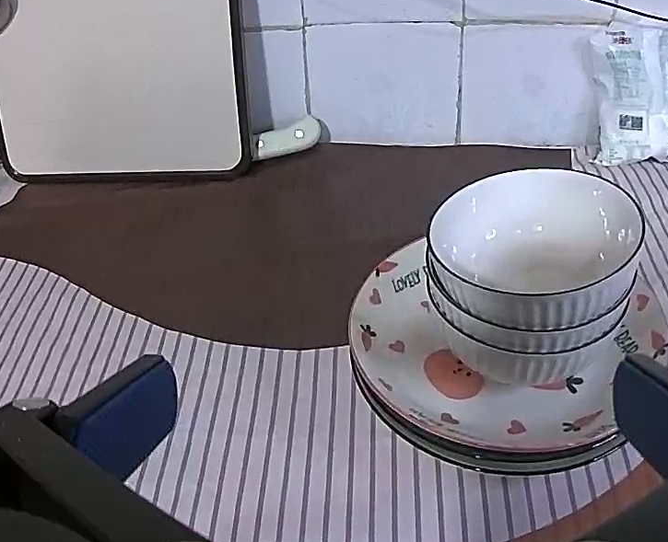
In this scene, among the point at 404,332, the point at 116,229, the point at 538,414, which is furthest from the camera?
the point at 116,229

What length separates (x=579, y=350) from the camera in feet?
1.287

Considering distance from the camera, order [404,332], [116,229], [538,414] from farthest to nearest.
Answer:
[116,229], [404,332], [538,414]

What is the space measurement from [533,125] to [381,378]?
398 millimetres

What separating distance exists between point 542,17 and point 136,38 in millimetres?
388

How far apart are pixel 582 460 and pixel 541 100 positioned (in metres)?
0.412

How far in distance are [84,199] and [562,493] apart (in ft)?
1.660

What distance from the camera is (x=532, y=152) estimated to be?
678 millimetres

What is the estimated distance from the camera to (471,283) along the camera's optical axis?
375 millimetres

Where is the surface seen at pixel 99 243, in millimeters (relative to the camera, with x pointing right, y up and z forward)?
(-210, 22, 591)

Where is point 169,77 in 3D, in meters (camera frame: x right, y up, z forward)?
(-0.155, 0.177, 0.612)

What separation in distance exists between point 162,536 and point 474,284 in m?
0.320

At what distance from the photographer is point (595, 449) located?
1.255 ft

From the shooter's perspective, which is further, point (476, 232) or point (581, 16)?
point (581, 16)

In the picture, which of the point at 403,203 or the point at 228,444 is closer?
the point at 228,444

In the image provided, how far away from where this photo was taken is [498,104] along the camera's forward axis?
67.6 cm

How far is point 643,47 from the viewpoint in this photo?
0.603m

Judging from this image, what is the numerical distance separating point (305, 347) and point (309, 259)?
9.8 cm

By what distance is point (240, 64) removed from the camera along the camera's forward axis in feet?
1.982

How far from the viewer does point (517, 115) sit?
2.235 feet

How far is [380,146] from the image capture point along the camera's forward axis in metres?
0.700

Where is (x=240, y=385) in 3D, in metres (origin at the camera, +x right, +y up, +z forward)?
(-0.064, -0.078, 0.463)

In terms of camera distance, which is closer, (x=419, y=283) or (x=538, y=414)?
(x=538, y=414)
